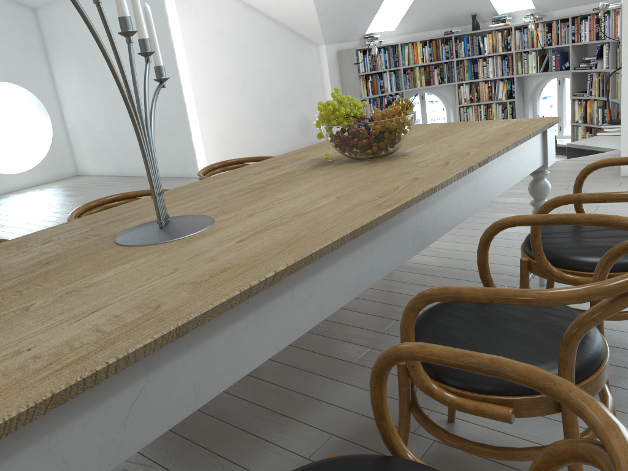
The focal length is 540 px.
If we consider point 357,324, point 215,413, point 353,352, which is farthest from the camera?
point 357,324

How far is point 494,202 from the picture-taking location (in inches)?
162

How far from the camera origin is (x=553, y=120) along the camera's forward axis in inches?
92.9

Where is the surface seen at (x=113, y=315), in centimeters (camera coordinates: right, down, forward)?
(-35, 17, 95)

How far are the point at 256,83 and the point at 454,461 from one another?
6.55m

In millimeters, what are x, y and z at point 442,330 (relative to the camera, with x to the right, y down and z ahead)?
(321, 278, 1359)

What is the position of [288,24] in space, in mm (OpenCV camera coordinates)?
(-365, -2785, 7790)

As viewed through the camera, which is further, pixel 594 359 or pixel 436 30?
pixel 436 30

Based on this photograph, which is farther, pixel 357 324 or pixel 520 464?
pixel 357 324

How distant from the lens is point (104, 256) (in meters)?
1.31

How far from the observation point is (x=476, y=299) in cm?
106

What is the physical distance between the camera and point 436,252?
10.7 ft

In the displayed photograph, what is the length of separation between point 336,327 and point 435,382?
1.31m

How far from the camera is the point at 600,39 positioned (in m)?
7.34

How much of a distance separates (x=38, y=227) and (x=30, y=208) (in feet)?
4.36

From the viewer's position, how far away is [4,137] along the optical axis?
14.5 meters

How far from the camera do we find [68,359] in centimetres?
81

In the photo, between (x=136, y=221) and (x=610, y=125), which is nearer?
(x=136, y=221)

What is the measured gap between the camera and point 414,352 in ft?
2.96

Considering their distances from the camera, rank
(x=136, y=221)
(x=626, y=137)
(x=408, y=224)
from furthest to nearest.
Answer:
(x=626, y=137) > (x=136, y=221) > (x=408, y=224)

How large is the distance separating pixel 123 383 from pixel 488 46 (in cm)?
912

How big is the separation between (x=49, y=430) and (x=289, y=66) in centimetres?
766

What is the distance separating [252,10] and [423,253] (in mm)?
5290
